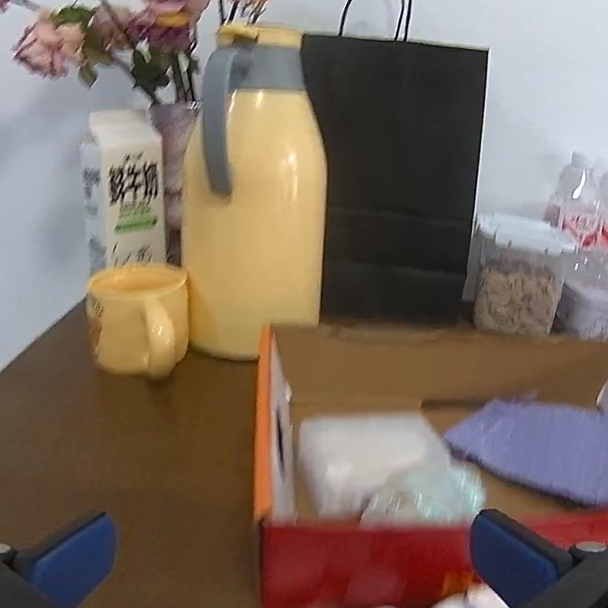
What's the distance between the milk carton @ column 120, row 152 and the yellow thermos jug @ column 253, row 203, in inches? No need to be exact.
7 in
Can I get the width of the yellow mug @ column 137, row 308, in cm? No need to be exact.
9 cm
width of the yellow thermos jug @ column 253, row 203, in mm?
131 mm
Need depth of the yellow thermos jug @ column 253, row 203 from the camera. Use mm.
467 mm
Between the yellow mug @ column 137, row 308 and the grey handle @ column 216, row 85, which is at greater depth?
The yellow mug
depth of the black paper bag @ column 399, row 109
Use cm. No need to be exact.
55 cm
